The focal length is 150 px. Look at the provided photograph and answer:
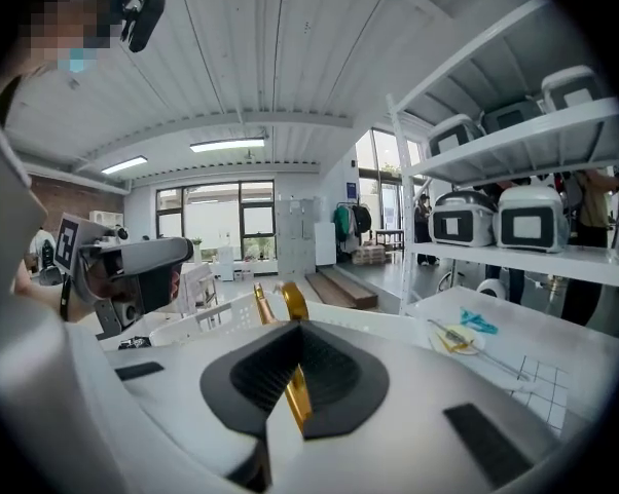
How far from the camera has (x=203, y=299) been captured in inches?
54.42

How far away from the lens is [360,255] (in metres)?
2.94

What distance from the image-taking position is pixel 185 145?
6.353 feet

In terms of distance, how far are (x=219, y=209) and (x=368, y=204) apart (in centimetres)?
381.6

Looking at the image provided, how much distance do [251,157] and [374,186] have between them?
3.22m

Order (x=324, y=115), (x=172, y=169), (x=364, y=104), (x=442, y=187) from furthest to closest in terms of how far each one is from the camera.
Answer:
(x=442, y=187), (x=172, y=169), (x=324, y=115), (x=364, y=104)

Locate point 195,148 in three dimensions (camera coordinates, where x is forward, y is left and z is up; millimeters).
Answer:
(1648, 1599, 1386)

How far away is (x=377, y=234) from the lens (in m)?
3.41

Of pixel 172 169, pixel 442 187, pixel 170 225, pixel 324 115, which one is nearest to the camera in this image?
pixel 324 115

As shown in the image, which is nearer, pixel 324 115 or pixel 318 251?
pixel 324 115

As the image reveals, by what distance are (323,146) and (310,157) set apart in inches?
20.24

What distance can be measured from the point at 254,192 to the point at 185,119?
2212mm

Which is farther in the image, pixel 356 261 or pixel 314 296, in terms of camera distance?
pixel 356 261

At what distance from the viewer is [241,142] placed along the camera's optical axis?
1731mm

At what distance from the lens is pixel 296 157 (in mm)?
3078

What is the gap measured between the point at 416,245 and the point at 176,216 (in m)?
4.64

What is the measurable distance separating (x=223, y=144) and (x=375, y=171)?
3826mm

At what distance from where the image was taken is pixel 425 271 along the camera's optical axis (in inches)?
86.69

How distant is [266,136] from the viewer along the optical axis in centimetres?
219.1

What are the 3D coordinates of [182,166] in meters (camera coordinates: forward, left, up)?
(2.599, 2.814, 1.765)

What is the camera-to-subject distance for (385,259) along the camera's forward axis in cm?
299.2

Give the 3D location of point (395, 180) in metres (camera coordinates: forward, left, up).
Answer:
(4.045, -2.546, 1.947)

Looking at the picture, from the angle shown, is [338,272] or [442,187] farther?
[442,187]
